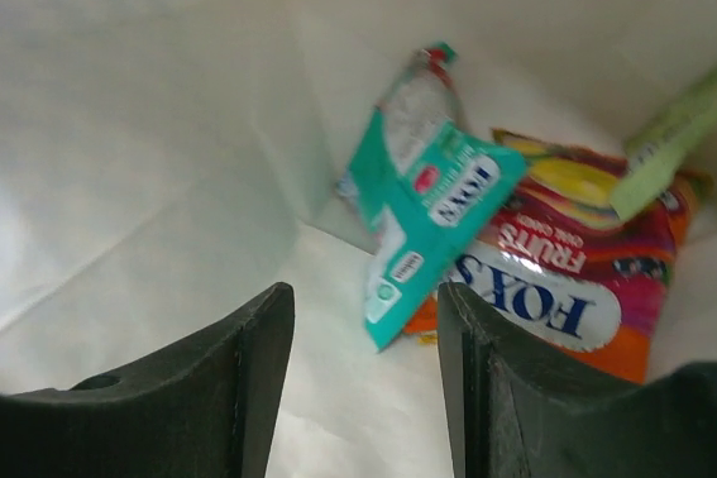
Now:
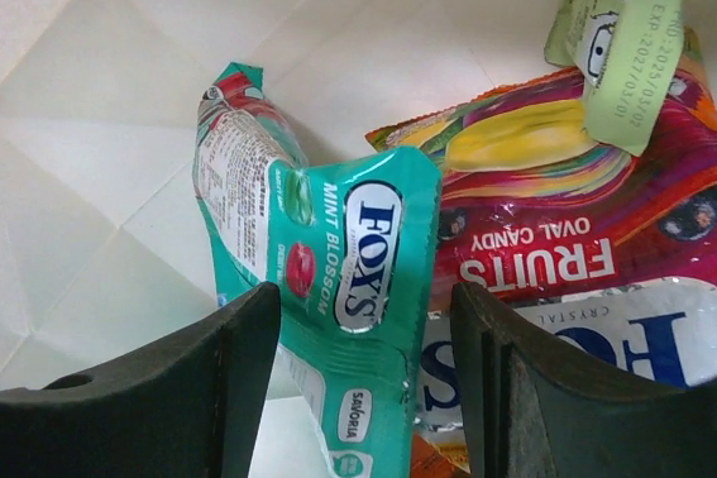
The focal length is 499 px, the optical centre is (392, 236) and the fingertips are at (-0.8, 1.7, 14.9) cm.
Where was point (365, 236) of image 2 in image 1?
[471, 181]
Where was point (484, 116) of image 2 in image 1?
[565, 159]
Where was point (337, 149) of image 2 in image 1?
[469, 125]
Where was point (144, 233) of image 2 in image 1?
[327, 104]
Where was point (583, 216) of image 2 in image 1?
[580, 237]
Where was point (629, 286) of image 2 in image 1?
[579, 280]
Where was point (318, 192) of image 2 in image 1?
[461, 147]
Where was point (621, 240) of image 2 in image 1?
[591, 259]
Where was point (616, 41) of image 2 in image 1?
[647, 160]
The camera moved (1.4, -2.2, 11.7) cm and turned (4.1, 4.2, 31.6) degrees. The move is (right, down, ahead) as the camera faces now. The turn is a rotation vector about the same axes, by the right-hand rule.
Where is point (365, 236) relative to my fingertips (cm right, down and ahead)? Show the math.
Same point in image 1: (471, 181)
Lens distortion: small
Without the rotation = (471, 181) rotated by (-4.1, -4.2, -31.6) degrees = (405, 192)
Parallax in y = 192 - 236 = -44 px
Pixels from centre = 192 - 236 = -44 px
Depth = (focal length × move down - pixels from centre × move ahead) / parallax = (499 × (-2.2) - (-44) × 11.7) / (-44) = (-1097.8 - (-514.8)) / (-44) = -583 / (-44) = 13.2 cm
Right of the camera = (x - centre x) × depth / focal length = (365 - 392) × 13.2 / 499 = -0.7 cm
Down from the camera = (y - centre y) × depth / focal length = (236 - 236) × 13.2 / 499 = 0.0 cm
Offset = (right, down, depth) - fingertips = (-0.7, 0.0, 13.2) - (-0.8, 1.7, 14.9) = (0.1, -1.7, -1.7) cm
Between the fingers? no
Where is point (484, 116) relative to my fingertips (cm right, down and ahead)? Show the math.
Same point in image 1: (565, 159)
Lens distortion: small
Without the rotation = (565, 159) rotated by (-4.1, -4.2, -31.6) degrees = (471, 128)
Parallax in x = 471 - 484 = -13 px
Pixels from centre = 471 - 392 = 79 px
Depth = (focal length × move right - pixels from centre × move ahead) / parallax = (499 × 1.4 - 79 × 11.7) / (-13) = (698.6 - 924.3) / (-13) = -225.7 / (-13) = 17.4 cm
Right of the camera = (x - centre x) × depth / focal length = (484 - 392) × 17.4 / 499 = 3.2 cm
Down from the camera = (y - centre y) × depth / focal length = (116 - 236) × 17.4 / 499 = -4.2 cm
Offset = (right, down, depth) - fingertips = (3.2, -4.2, 17.4) - (-0.8, 1.7, 14.9) = (4.0, -5.9, 2.5) cm
Between the fingers? no
